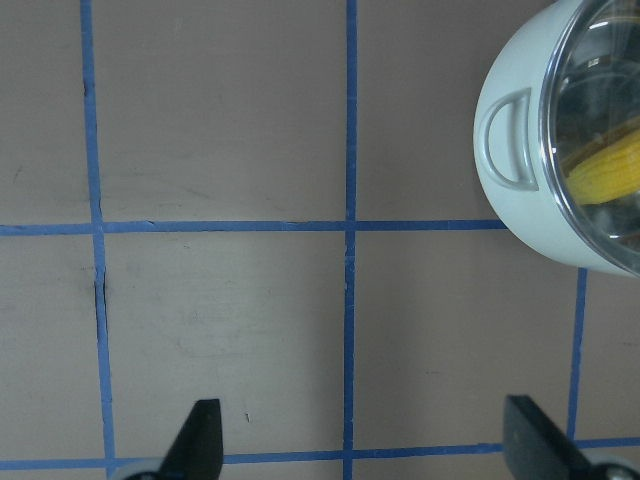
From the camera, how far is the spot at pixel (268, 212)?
445 millimetres.
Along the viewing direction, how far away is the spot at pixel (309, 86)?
433 millimetres.
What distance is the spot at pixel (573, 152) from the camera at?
409 millimetres.
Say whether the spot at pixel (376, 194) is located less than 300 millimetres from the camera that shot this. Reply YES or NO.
NO.
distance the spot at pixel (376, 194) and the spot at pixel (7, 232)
350 millimetres.
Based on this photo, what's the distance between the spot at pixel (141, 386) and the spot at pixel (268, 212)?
214 millimetres.
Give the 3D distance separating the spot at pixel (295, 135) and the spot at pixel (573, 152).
251 millimetres.
